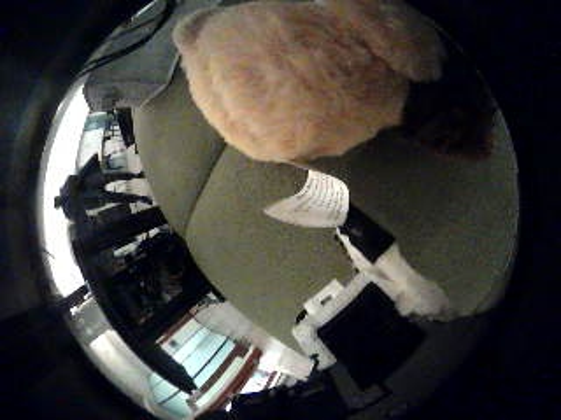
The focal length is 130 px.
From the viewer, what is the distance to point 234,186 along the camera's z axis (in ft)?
0.42

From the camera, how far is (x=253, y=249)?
5.65 inches

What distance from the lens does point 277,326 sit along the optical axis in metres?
0.19

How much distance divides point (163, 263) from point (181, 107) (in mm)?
631

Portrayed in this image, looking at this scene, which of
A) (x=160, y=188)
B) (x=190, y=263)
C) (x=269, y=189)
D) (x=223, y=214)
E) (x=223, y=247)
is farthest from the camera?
(x=190, y=263)

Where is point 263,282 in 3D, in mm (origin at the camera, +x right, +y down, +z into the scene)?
(-18, 98, 155)

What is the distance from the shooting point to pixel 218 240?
0.17 meters

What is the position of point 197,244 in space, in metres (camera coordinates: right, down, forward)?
(-0.143, 0.067, 0.207)

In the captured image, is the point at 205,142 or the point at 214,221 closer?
the point at 205,142

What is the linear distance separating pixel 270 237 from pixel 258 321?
0.21 meters

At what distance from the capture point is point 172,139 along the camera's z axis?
0.15 m

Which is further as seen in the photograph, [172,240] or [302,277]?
[172,240]

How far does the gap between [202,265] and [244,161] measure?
225mm

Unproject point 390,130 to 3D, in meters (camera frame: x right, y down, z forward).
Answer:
(0.074, -0.050, 0.062)

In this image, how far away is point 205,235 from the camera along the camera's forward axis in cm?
18.1

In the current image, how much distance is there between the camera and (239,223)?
14.1 centimetres

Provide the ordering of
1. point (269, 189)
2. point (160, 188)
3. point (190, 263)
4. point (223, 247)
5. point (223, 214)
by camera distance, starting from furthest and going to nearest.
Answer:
point (190, 263) > point (160, 188) > point (223, 247) > point (223, 214) > point (269, 189)

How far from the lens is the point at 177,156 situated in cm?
15.6

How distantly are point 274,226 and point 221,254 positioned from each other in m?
0.11

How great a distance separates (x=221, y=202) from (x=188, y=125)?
11.1 centimetres

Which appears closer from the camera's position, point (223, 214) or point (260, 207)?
point (260, 207)

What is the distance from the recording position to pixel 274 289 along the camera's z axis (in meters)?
0.15

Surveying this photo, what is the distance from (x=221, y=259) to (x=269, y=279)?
81 mm
